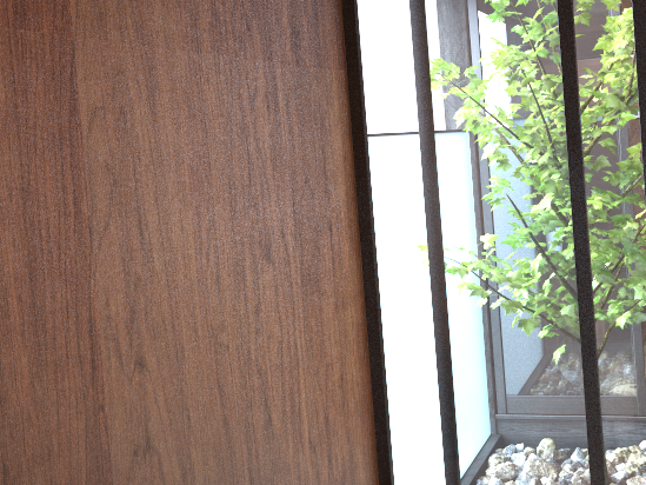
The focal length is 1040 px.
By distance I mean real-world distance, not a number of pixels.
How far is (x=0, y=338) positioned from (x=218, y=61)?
1.08 m

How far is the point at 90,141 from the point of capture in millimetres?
2056

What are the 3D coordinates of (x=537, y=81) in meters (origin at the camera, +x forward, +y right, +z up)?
(3.37, 0.70, 0.52)

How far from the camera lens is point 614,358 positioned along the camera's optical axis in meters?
3.44

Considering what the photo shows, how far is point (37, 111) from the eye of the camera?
1.89 metres

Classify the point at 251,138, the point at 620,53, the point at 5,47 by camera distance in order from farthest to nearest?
the point at 620,53, the point at 251,138, the point at 5,47

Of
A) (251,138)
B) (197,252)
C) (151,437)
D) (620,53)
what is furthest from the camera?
(620,53)

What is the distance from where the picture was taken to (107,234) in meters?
2.11

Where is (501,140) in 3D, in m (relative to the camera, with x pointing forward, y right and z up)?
(3.43, 0.59, 0.34)

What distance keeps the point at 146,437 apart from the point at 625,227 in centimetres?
184

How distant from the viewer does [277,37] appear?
299cm

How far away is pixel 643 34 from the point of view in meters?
3.27

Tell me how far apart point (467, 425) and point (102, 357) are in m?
1.81

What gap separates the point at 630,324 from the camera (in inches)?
134

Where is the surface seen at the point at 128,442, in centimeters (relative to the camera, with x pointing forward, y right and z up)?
(216, -40, -41)

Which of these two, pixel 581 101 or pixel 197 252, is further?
pixel 581 101

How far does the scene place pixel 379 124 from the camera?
11.7ft

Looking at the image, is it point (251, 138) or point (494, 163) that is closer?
point (251, 138)

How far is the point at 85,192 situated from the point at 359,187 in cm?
168

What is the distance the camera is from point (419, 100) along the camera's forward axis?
11.5ft

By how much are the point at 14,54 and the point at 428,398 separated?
2.18 m

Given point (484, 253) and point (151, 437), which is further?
point (484, 253)

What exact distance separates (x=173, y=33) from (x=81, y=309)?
735 millimetres
